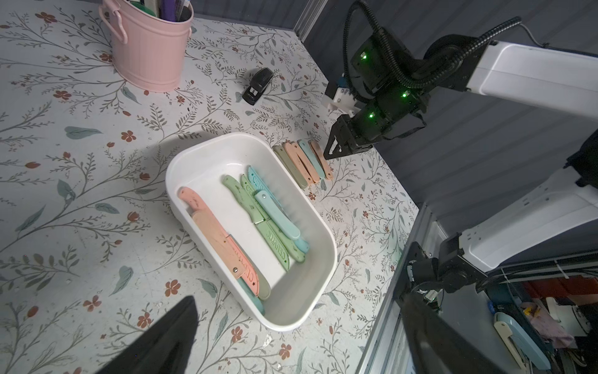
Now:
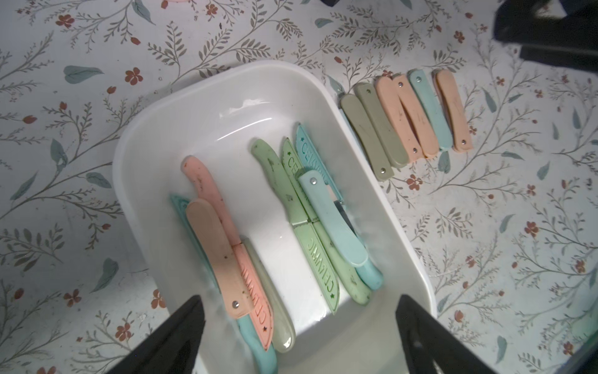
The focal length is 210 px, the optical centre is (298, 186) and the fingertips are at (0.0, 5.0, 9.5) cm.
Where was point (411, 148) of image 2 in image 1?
[307, 178]
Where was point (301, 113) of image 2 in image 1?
[251, 160]
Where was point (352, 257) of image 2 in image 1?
[293, 234]
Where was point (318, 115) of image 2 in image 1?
[264, 161]
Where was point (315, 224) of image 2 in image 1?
[268, 221]
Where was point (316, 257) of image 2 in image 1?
[272, 240]
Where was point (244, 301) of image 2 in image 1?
[239, 267]
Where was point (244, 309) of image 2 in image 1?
[240, 272]
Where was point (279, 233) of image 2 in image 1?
[247, 230]
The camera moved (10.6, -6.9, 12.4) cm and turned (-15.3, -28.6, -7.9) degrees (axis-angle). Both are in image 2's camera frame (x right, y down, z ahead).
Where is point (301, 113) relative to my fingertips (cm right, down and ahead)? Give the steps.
Same point in image 1: (251, 160)
Lens distortion: small
Without the rotation = (251, 160) rotated by (15.3, 28.6, 7.9) degrees = (368, 98)
Shift in x = 368 − 301 = 67 px
Pixels from centre = 368 − 298 = 70 px
Depth = (focal length × move right − pixels from centre × move ahead) ÷ shift = (210 × 10.6 − 70 × 12.4) ÷ 67 = (2226 − 868) ÷ 67 = 1358 ÷ 67 = 20.3 cm
Right of the camera ≈ 0.2 cm
Down from the camera ≈ -6.7 cm
Offset = (right, down, depth) − fingertips = (0.2, -6.7, 20.3) − (0.0, 5.0, 9.5) = (0.2, -11.7, 10.8) cm
Is that point where the fingertips would close? no
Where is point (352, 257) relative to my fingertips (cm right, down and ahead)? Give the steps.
Same point in image 1: (293, 234)
Lens distortion: small
Without the rotation = (293, 234) rotated by (15.3, 28.6, 7.9) degrees = (402, 185)
Shift in y = 185 − 257 = -72 px
Pixels from centre = 185 − 186 = -1 px
Depth = (focal length × move down − pixels from centre × move ahead) ÷ shift = (210 × (-6.9) − (-1) × 12.4) ÷ (-72) = (-1449 − (-12.4)) ÷ (-72) = -1436.6 ÷ (-72) = 20.0 cm
Right of the camera ≈ 5.1 cm
Down from the camera ≈ 6.3 cm
Offset = (right, down, depth) − fingertips = (5.1, 6.3, 20.0) − (0.0, 5.0, 9.5) = (5.1, 1.3, 10.5) cm
Is that point where the fingertips would close? no
